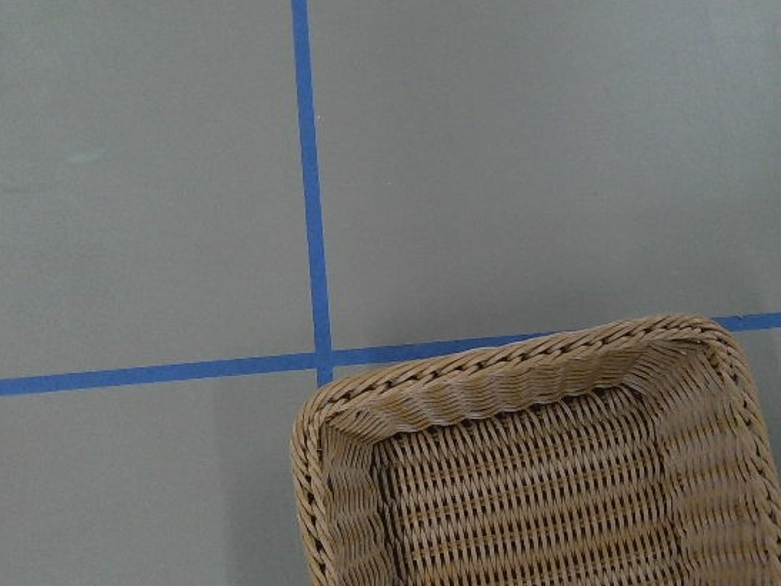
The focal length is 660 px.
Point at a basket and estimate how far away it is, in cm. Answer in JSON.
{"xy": [556, 503], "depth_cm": 39.2}
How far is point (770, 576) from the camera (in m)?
0.343
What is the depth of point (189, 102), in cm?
44.3
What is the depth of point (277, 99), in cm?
44.6
